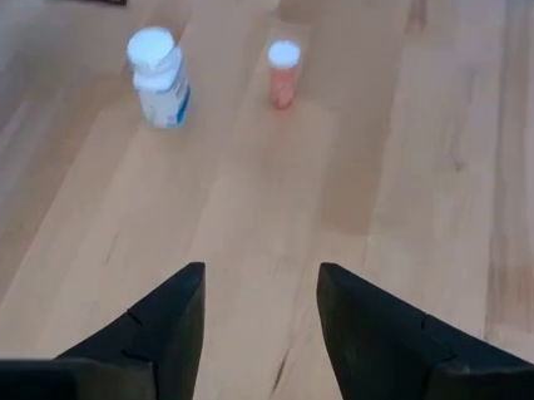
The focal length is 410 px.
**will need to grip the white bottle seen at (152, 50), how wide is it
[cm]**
~4.6 centimeters

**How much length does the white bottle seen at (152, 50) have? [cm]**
~9.1 centimeters

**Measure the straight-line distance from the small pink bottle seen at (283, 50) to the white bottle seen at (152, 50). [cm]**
~11.3 centimeters

